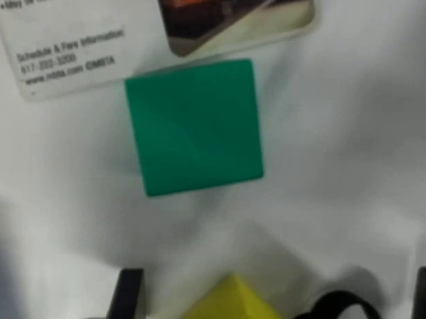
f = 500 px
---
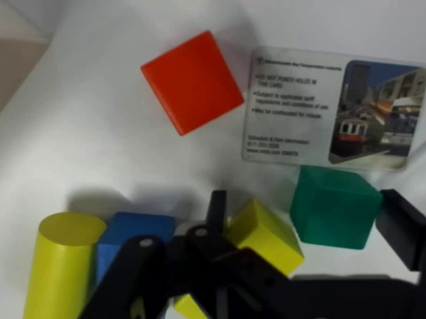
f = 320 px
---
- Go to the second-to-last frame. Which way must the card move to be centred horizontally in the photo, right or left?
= right
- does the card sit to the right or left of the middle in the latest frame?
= right
